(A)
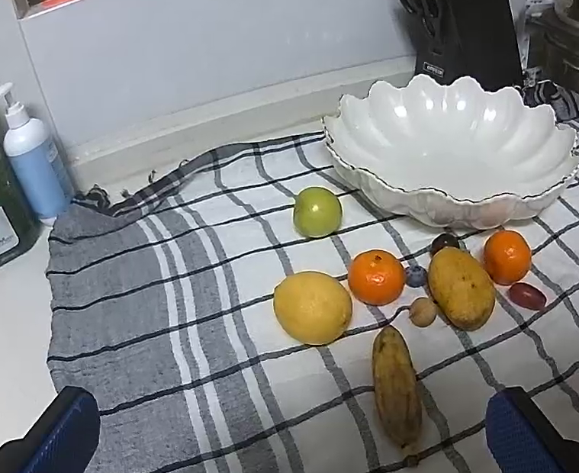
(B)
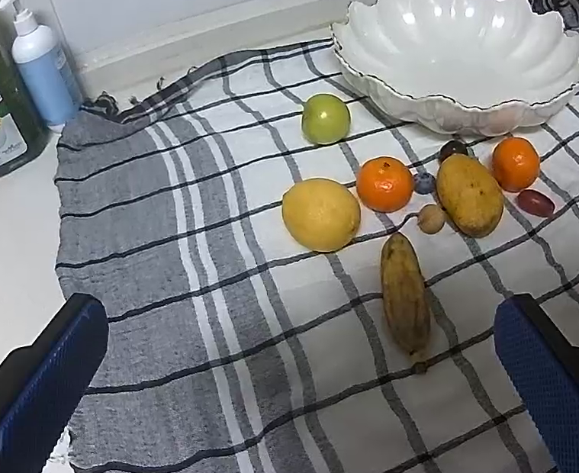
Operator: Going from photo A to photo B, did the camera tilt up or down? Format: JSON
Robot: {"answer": "down"}
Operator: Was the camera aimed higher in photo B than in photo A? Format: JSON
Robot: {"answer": "no"}
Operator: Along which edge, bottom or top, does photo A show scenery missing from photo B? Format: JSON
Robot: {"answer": "top"}
